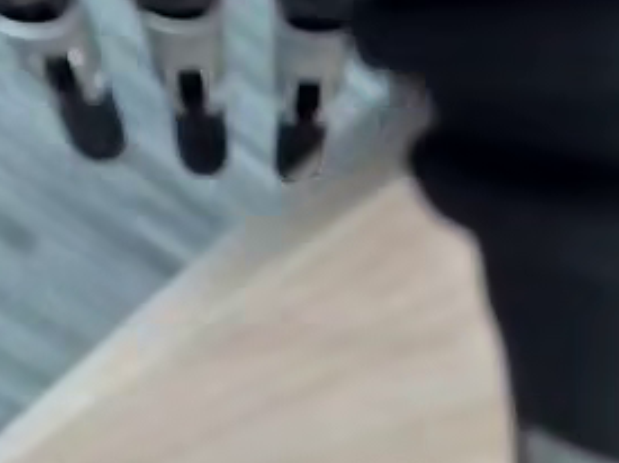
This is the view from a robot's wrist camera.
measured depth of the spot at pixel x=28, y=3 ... 14.9 centimetres
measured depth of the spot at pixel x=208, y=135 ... 20.6 centimetres
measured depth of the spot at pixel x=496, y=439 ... 18.0 centimetres
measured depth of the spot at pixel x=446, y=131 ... 6.2 centimetres
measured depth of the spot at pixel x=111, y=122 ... 19.5 centimetres
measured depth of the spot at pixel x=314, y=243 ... 13.1 centimetres
